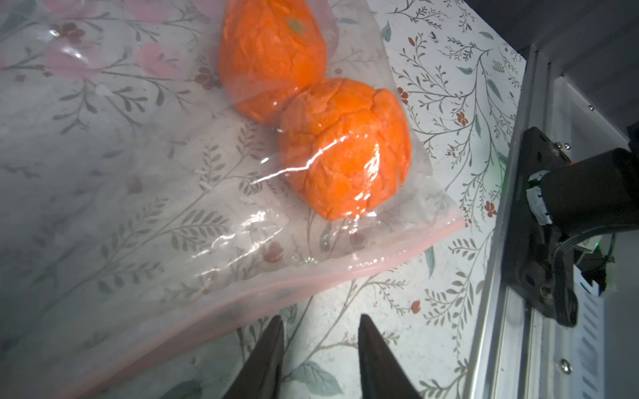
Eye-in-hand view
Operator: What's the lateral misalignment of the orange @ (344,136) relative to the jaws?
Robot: Close to 0.012 m right.
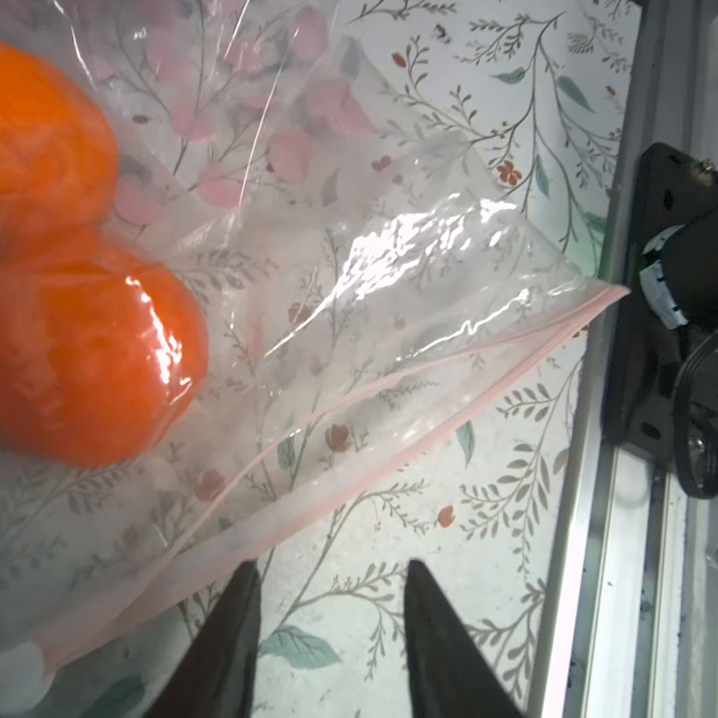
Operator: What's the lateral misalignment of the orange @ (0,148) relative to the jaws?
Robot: Close to 0.100 m left.
